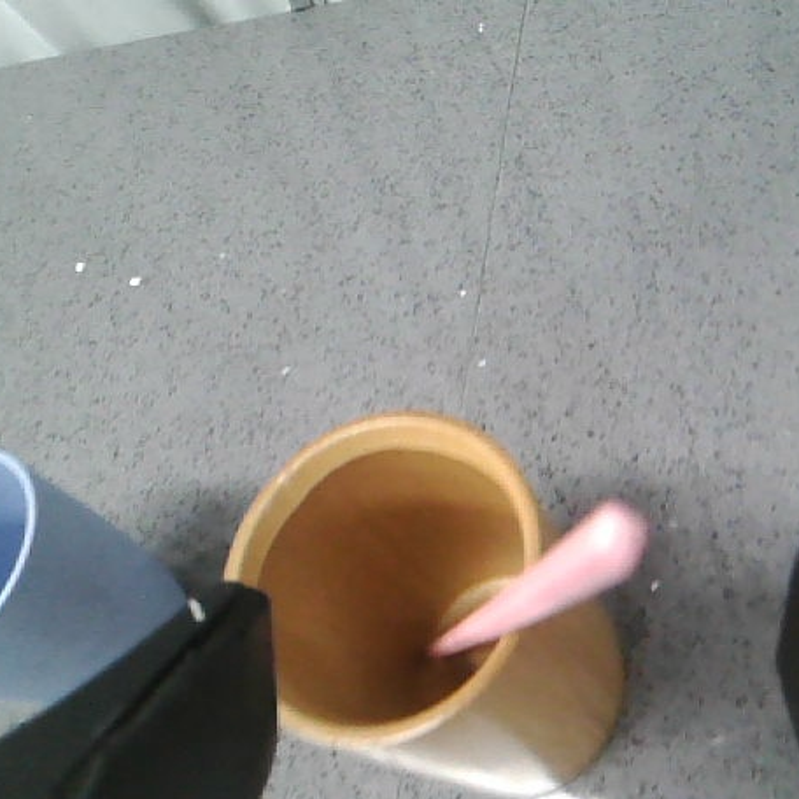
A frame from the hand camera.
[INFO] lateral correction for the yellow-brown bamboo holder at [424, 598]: Left
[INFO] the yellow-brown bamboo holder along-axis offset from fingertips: 159 mm
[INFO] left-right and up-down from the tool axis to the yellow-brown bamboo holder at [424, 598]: 32 mm left; 99 mm down
